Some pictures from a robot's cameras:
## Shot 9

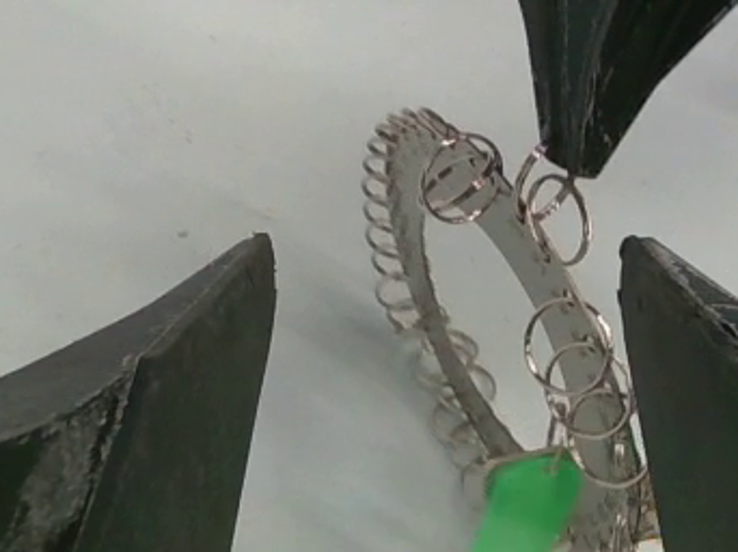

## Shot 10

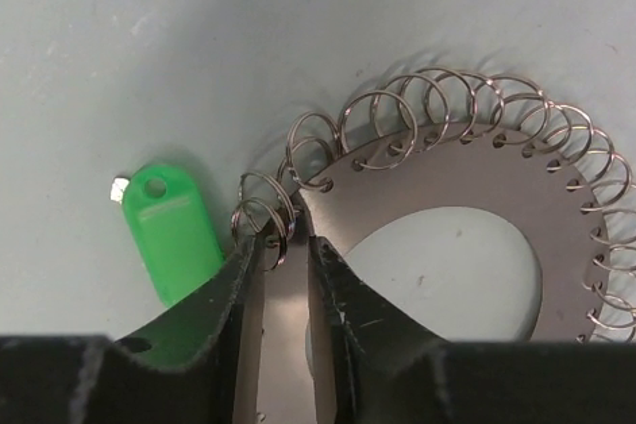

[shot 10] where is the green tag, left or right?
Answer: Left
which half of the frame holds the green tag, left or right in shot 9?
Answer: Right
